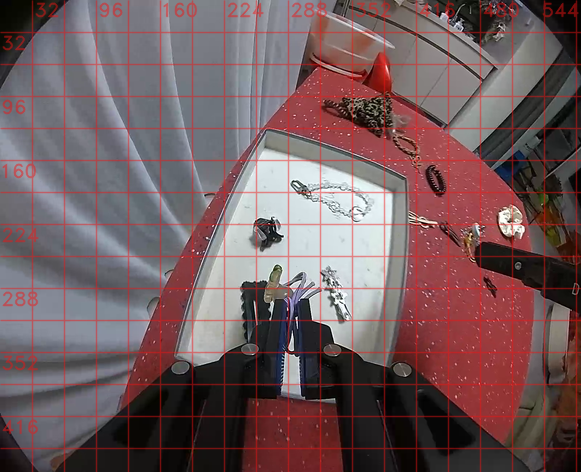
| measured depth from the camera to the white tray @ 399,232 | 0.262 meters |
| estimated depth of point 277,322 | 0.101 meters |
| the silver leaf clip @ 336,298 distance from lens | 0.238 meters |
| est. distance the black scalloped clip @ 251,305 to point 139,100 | 0.376 meters |
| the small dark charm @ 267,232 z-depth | 0.233 meters |
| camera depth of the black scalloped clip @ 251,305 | 0.219 meters |
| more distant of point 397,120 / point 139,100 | point 397,120 |
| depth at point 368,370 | 0.067 meters |
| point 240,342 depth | 0.211 meters |
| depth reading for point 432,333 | 0.246 meters |
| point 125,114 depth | 0.255 meters |
